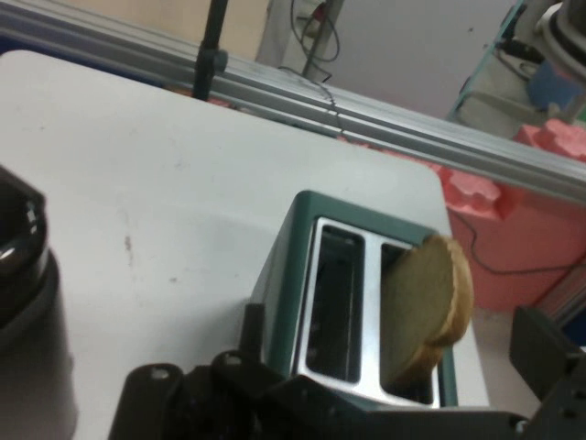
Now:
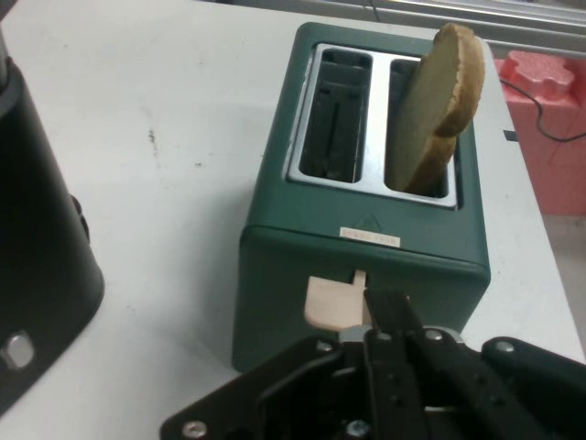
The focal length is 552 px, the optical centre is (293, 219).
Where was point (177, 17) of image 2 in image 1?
[158, 109]
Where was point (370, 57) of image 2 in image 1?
[363, 237]
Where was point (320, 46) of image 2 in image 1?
[320, 220]
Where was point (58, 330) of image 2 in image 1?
out of view
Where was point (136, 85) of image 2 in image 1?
[115, 183]
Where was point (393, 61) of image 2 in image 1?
[382, 245]
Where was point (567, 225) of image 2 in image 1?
[475, 318]
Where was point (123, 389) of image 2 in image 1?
out of view
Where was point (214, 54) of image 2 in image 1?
[193, 156]
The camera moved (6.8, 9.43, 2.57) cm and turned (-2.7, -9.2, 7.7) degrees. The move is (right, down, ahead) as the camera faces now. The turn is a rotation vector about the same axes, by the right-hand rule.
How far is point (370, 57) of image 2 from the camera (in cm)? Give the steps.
In image 1: (363, 237)
Lens distortion: small
Corrected for the turn = (363, 237) rotated by (2.7, 9.2, -7.7) degrees = (456, 195)
Shift in y = 195 - 57 = 138 px
Pixels from centre = 195 - 219 = -24 px
Depth = (focal length × move down - pixels from centre × move ahead) / shift = (552 × 9.43 - (-24) × 2.57) / 138 = (5205.36 - (-61.68)) / 138 = 5267.04 / 138 = 38.2 cm
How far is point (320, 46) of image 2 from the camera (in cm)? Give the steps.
In image 1: (320, 220)
Lens distortion: small
Corrected for the turn = (320, 220) rotated by (2.7, 9.2, -7.7) degrees = (408, 184)
Shift in y = 184 - 46 = 138 px
Pixels from centre = 184 - 219 = -35 px
Depth = (focal length × move down - pixels from centre × move ahead) / shift = (552 × 9.43 - (-35) × 2.57) / 138 = (5205.36 - (-89.95)) / 138 = 5295.31 / 138 = 38.4 cm
